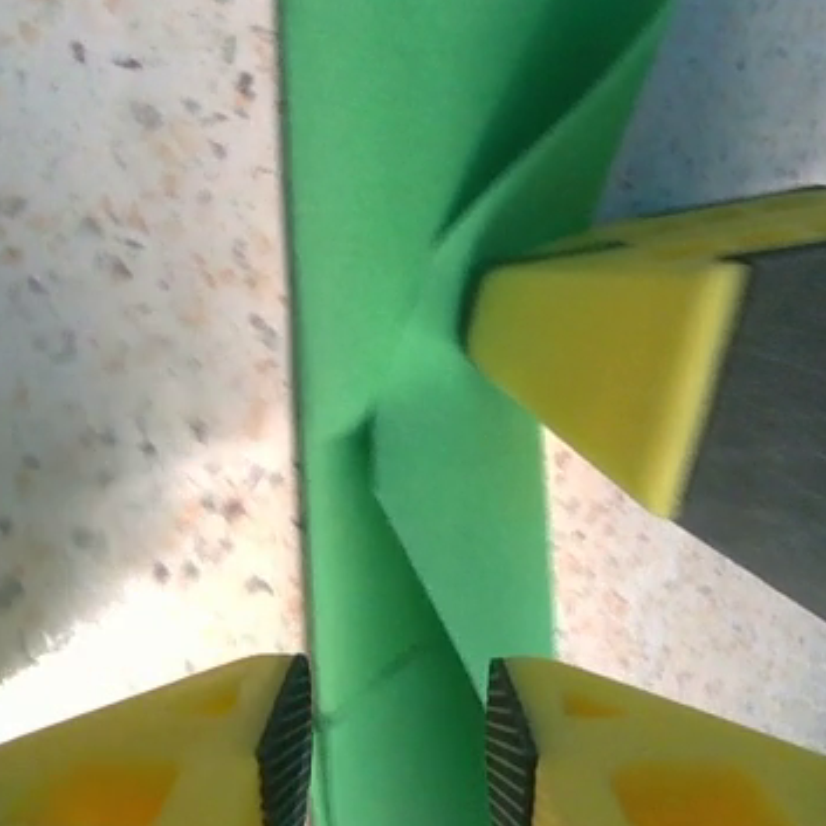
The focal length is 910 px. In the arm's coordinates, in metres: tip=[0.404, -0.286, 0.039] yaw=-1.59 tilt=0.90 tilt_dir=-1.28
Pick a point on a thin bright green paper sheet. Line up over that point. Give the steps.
Thin bright green paper sheet: pixel (457, 99)
Spot straight below the gripper: (209, 606)
Offset right in the picture: about 0.045 m
Offset up in the picture: about 0.062 m
Picture right, in the arm's axes = (cos(yaw), sin(yaw)) = (cos(-1.59), sin(-1.59)) = (-0.019, -1.000)
Picture up, in the arm's axes = (-sin(yaw), cos(yaw)) = (1.000, -0.019)
Move = offset right * picture right + offset up * picture up = 0.045 * (-0.019, -1.000) + 0.062 * (1.000, -0.019) = (0.061, -0.046) m
New position = tip + move = (0.404, -0.286) + (0.061, -0.046) = (0.465, -0.332) m
Length of the move = sqrt(0.061^2 + (-0.046)^2) = 0.076 m
Lined up to begin with (within 0.02 m)? 0.076 >= 0.02, so no
